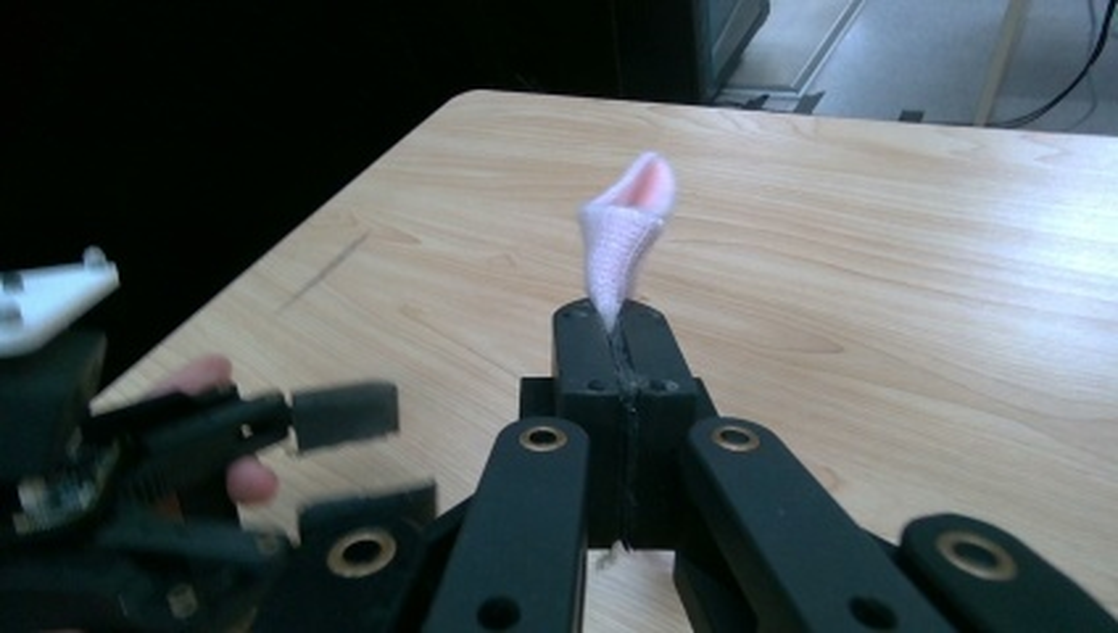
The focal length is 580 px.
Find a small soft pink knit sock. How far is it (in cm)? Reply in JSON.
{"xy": [610, 270], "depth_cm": 12.2}
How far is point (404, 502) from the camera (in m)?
0.163
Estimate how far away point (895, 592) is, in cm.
4.9
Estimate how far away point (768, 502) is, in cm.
6.0
